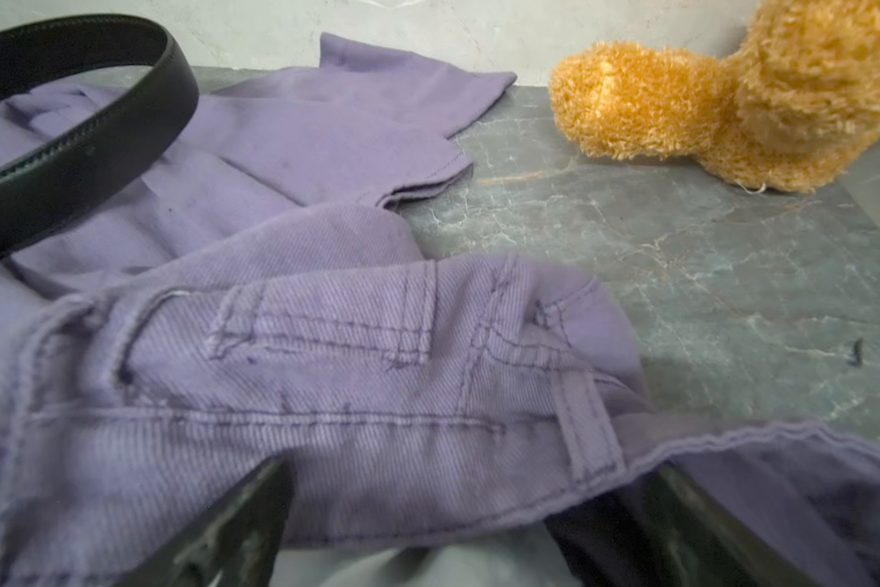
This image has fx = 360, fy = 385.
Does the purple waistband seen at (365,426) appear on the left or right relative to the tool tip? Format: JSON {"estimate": "left"}
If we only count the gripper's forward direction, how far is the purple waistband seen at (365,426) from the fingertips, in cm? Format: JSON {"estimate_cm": 0.7}
